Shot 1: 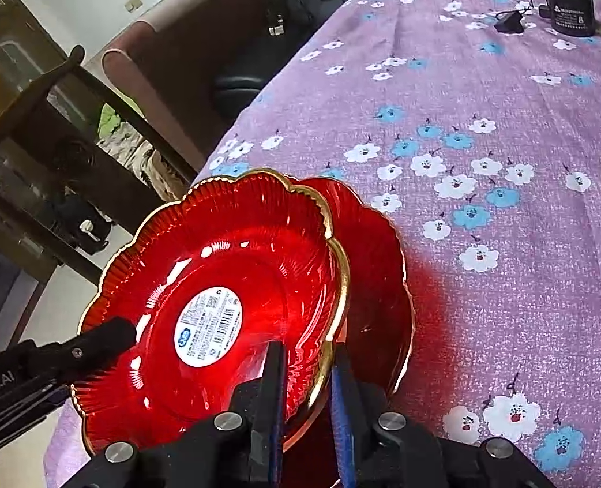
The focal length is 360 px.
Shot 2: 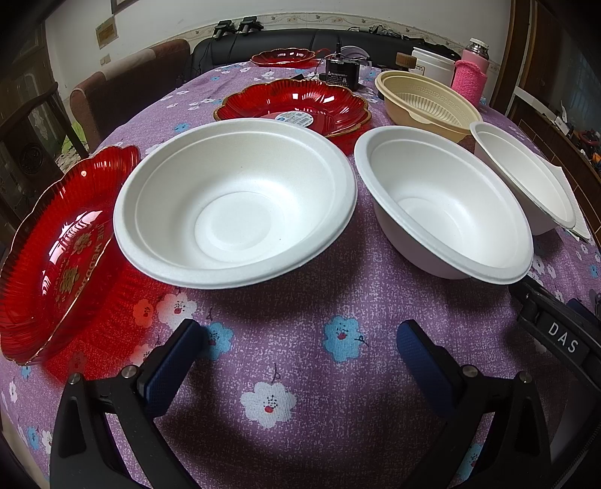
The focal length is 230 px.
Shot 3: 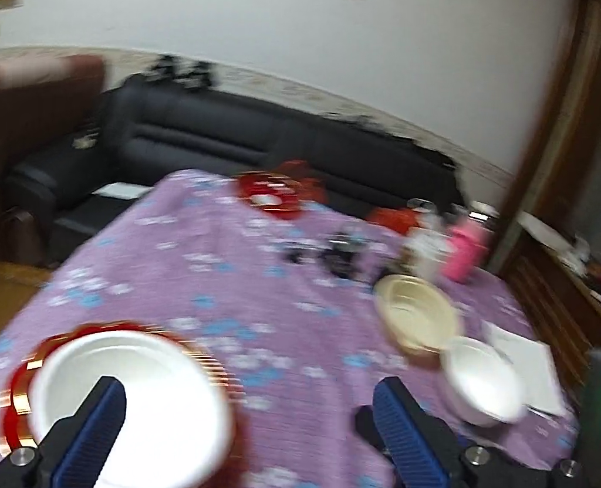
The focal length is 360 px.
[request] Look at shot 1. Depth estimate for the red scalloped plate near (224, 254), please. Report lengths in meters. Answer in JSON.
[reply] {"answer_m": 0.193}
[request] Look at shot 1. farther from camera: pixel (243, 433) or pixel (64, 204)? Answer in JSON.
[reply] {"answer": "pixel (64, 204)"}
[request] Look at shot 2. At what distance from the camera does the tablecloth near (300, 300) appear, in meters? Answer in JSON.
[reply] {"answer_m": 0.110}
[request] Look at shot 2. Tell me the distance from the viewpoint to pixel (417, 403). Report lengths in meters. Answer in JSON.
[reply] {"answer_m": 0.079}
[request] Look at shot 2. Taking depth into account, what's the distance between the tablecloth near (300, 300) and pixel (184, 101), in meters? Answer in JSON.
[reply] {"answer_m": 0.411}
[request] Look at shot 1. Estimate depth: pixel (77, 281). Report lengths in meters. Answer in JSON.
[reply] {"answer_m": 2.106}
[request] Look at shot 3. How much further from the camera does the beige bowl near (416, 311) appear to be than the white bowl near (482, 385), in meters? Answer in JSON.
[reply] {"answer_m": 0.108}
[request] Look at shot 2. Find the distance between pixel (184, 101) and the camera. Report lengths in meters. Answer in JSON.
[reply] {"answer_m": 0.309}
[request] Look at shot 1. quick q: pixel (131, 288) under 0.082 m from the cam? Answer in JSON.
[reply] {"answer": false}
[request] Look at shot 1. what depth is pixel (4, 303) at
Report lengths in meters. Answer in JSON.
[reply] {"answer_m": 2.840}
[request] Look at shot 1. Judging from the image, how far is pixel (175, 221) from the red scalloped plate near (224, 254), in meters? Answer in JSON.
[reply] {"answer_m": 0.039}
